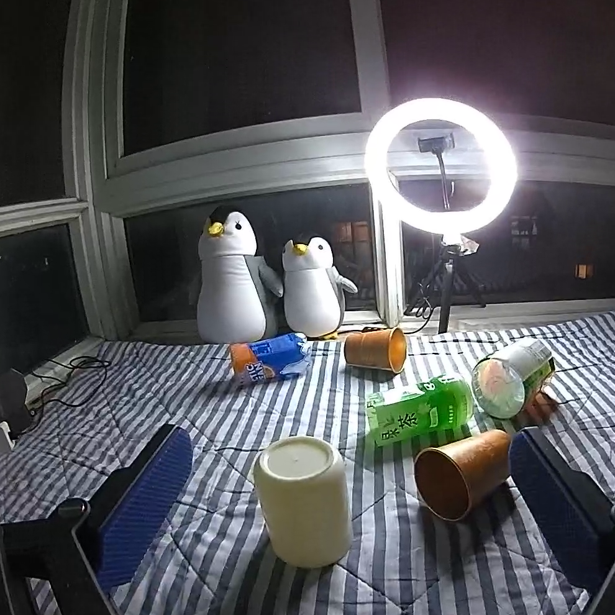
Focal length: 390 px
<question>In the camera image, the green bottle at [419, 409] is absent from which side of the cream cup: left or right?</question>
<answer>left</answer>
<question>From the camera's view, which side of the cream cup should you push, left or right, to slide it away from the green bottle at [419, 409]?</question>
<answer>right</answer>
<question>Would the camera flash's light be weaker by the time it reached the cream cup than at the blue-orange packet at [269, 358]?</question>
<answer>no</answer>
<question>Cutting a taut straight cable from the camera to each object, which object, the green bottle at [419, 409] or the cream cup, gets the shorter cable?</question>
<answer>the cream cup</answer>
